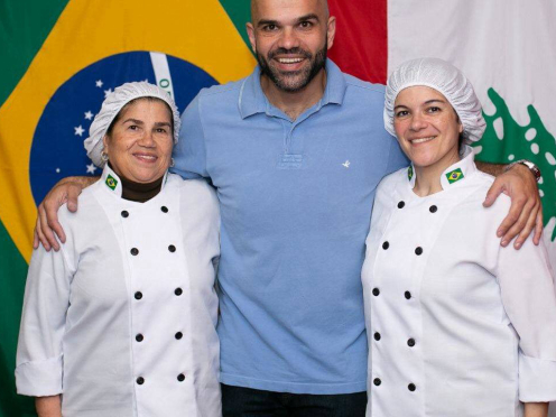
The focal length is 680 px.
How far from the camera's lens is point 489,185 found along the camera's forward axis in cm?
180

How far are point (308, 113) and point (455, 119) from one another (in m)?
0.46

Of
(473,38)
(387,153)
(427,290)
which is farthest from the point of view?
(473,38)

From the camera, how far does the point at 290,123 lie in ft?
6.79

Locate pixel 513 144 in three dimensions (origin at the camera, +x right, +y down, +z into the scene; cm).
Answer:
(95, -26, 267)

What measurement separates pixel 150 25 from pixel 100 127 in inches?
32.6

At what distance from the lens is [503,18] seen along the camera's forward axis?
8.51ft

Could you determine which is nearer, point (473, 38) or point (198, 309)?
point (198, 309)

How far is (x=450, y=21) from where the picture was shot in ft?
8.52

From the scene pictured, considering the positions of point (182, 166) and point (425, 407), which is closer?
point (425, 407)

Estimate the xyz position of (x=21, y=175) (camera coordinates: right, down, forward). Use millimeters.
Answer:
(-1003, -130, 2699)

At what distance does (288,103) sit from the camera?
6.85ft

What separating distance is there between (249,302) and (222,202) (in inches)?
12.6

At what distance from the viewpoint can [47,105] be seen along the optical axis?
8.76 feet

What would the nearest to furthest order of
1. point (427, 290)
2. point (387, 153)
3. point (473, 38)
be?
1. point (427, 290)
2. point (387, 153)
3. point (473, 38)

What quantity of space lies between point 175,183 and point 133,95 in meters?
0.29

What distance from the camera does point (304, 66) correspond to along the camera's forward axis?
2.02 metres

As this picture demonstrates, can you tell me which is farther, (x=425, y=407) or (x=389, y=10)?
(x=389, y=10)

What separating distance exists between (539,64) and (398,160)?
94cm

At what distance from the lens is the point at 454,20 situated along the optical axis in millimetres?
2598

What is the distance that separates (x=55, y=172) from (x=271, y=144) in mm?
1069

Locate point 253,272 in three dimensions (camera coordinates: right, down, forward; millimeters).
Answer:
(-73, 195, 2050)

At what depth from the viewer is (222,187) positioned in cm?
210
